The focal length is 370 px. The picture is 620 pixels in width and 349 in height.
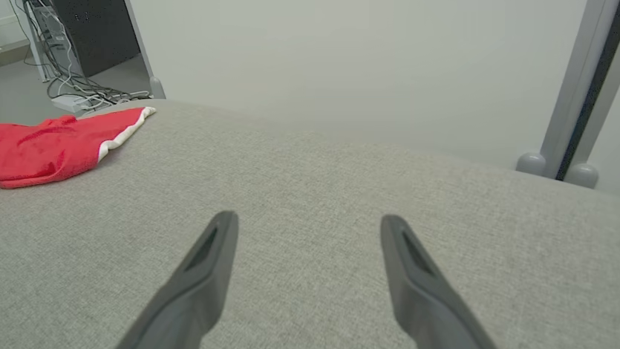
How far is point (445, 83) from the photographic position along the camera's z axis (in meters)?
0.603

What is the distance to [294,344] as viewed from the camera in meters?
0.184

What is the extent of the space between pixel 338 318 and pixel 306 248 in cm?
6.1

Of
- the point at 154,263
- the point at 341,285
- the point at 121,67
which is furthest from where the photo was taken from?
the point at 121,67

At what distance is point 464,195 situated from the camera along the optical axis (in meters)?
0.295

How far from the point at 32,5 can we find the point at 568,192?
200.6 centimetres

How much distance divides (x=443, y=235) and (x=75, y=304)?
9.73 inches

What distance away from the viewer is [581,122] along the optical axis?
0.518 meters

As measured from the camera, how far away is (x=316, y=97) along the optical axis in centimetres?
77.4

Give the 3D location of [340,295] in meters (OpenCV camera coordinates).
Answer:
(0.018, 0.072, 0.209)

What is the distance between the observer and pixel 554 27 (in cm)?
48.6

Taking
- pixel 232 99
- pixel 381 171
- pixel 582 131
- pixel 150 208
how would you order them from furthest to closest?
1. pixel 232 99
2. pixel 582 131
3. pixel 381 171
4. pixel 150 208

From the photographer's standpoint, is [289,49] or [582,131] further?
[289,49]

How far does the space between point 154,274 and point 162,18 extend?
2.923 feet

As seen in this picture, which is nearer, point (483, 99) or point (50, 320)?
point (50, 320)

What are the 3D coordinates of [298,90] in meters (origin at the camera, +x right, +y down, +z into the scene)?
(-0.025, -0.180, 0.794)

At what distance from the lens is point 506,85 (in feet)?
1.804

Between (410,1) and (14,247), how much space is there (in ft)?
1.938

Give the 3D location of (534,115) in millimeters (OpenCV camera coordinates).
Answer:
(338, -89, 544)

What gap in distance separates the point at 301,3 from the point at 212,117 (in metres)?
0.330

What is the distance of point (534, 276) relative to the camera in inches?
8.41

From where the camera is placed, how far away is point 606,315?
187 mm

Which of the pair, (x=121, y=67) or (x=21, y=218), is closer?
(x=21, y=218)
